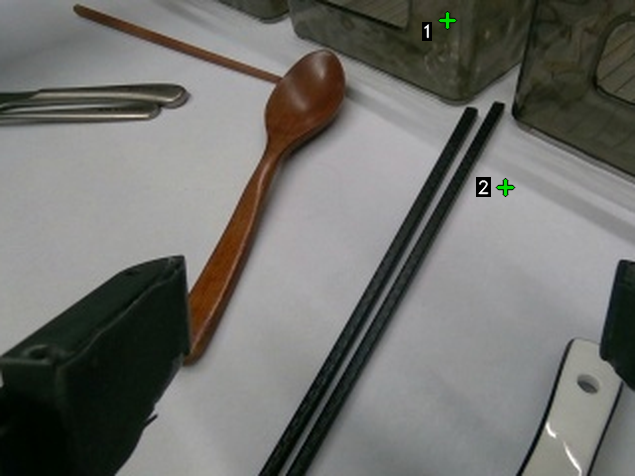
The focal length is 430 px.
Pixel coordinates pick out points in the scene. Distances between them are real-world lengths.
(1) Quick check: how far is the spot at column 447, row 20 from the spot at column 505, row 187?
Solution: 83 millimeters.
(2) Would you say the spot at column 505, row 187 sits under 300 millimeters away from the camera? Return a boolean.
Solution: True
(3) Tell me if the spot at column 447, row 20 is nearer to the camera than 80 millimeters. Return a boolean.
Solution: False
